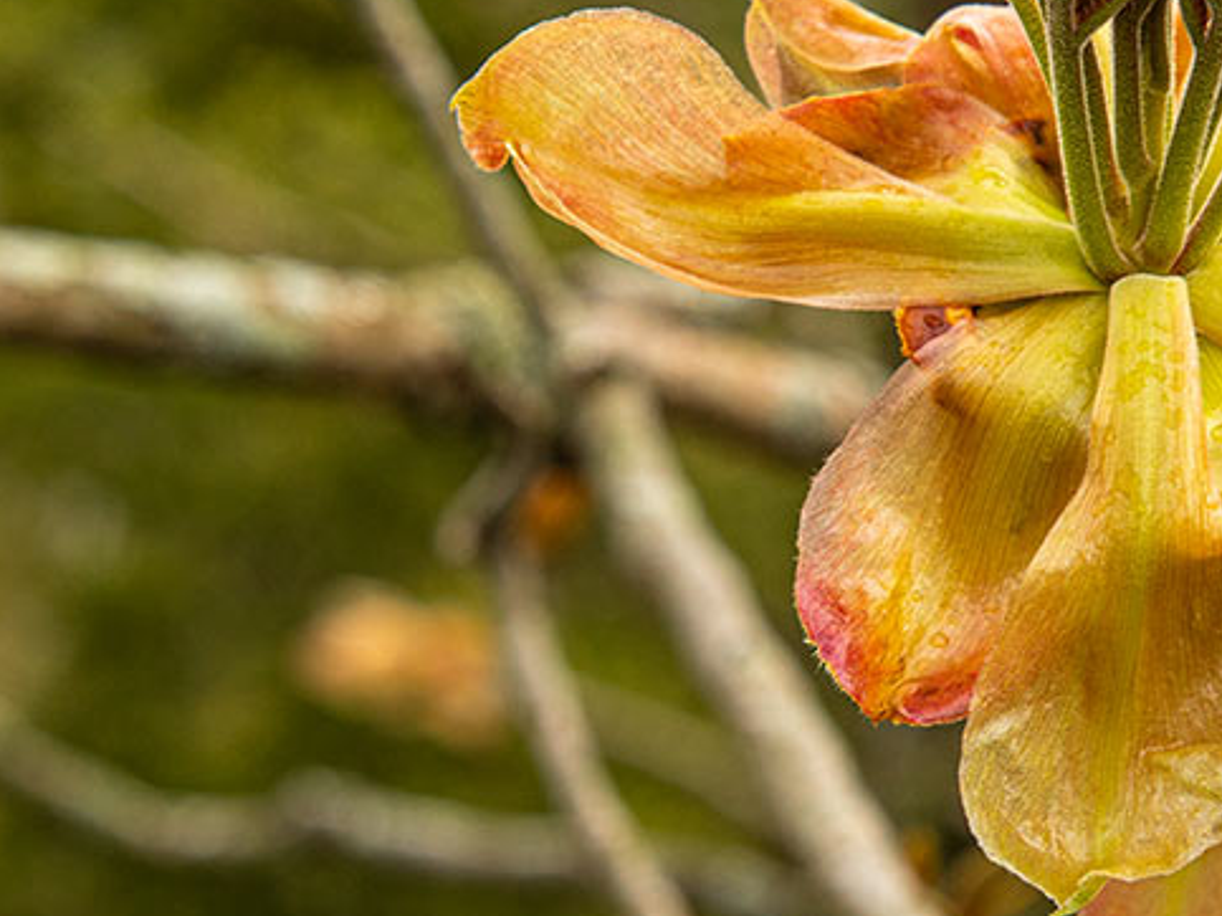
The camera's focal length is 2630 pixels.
Need depth of the emerging hickory leaves @ [1101, 282] from the camera. In inches, please. Roughly is fine. -> The distance from the camera to the emerging hickory leaves @ [1101, 282] is 6 inches.
The petal-like scale @ [740, 180] and the emerging hickory leaves @ [1101, 282]: distance? In inches, please. Roughly is fine. -> Straight-line distance, the petal-like scale @ [740, 180] to the emerging hickory leaves @ [1101, 282]: 1 inch.
How much distance separates the camera from the green stem @ [1079, 140]? In inches, please. Roughly is fine. -> The estimated depth of the green stem @ [1079, 140] from the camera is 6 inches.
What's the camera's distance to the petal-like scale @ [740, 180]? In inches, please. Roughly is fine. -> The depth of the petal-like scale @ [740, 180] is 6 inches.
Distance of the spot at [1020, 525] from camera < 8 inches? -> yes
Estimate, in the real 3D scene, the distance from the green stem @ [1079, 140] to the spot at [608, 153]. In inches, please. Roughly is fine. -> distance from the green stem @ [1079, 140] to the spot at [608, 153] is roughly 1 inch
